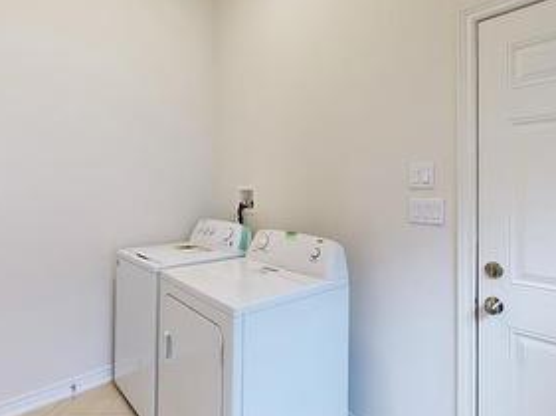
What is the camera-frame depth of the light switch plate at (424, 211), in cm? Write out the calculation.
Edge pixels: (407, 211), (445, 211)
Physical span across the line of sight ~ 16.6 cm
Span in pixels = 445 - 407 = 38 px
Focal length ~ 360 px
Distance = focal length * physical span / span in pixels = 360 * 16.6 / 38 = 157.3 cm
